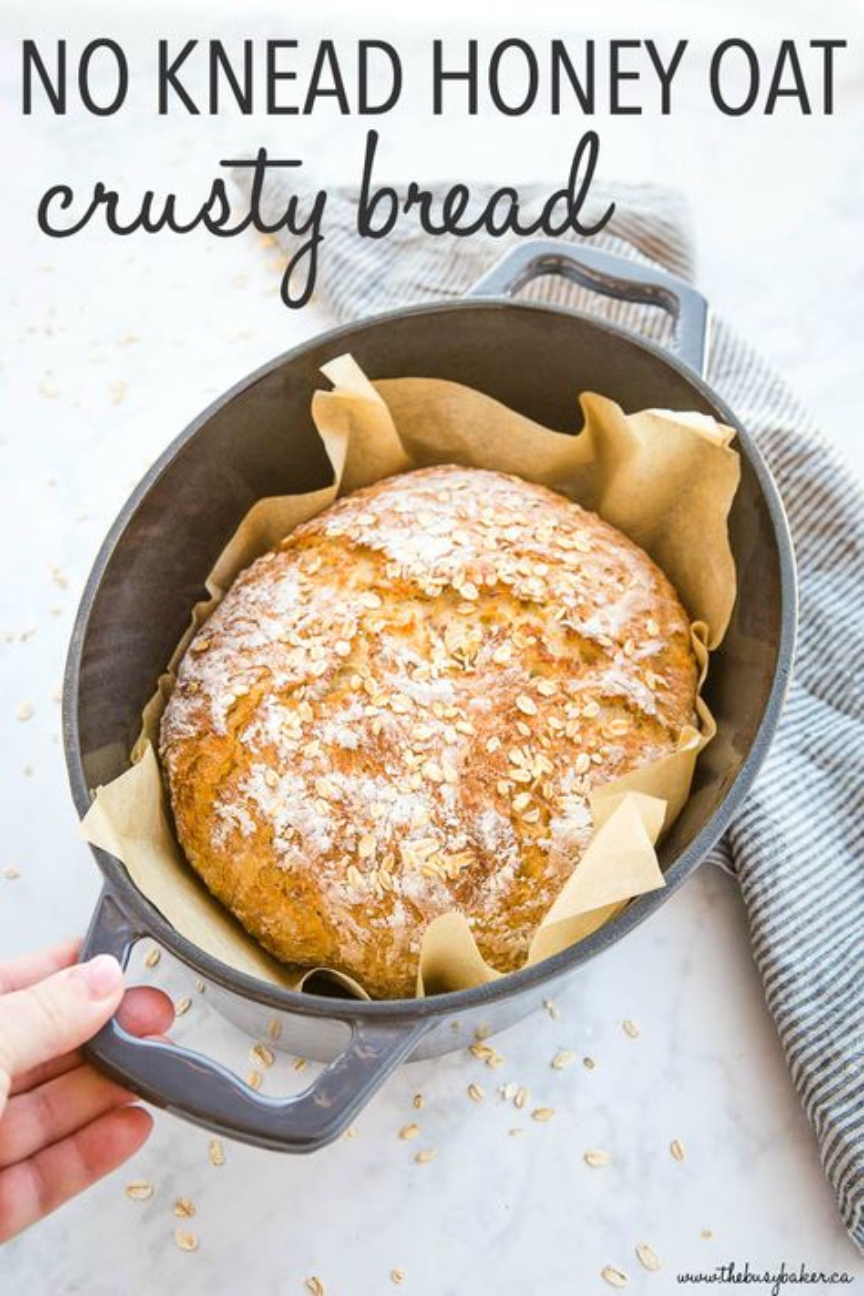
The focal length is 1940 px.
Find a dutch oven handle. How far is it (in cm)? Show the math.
Location: (223, 1087)
Endpoints: (106, 1025), (358, 1109)
Size in the image = sqrt((358 - 106)^2 + (1109 - 1025)^2) = 266 px
True size: about 8.5 cm
Depth = focal length * true size / size in the image = 1940 * 8.5 / 266 = 62.0 cm
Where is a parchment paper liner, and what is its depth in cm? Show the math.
Location: (591, 471)
Endpoints: (203, 946), (662, 416)
Size in the image = sqrt((662 - 203)^2 + (946 - 416)^2) = 701 px
True size: about 27.5 cm
Depth = focal length * true size / size in the image = 1940 * 27.5 / 701 = 76.1 cm
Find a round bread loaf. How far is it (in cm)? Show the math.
Location: (420, 719)
Endpoints: (219, 897), (624, 536)
Size in the image = sqrt((624 - 219)^2 + (897 - 536)^2) = 543 px
True size: about 20.1 cm
Depth = focal length * true size / size in the image = 1940 * 20.1 / 543 = 71.8 cm
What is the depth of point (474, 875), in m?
0.694
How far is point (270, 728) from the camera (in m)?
0.716
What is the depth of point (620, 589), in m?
0.745
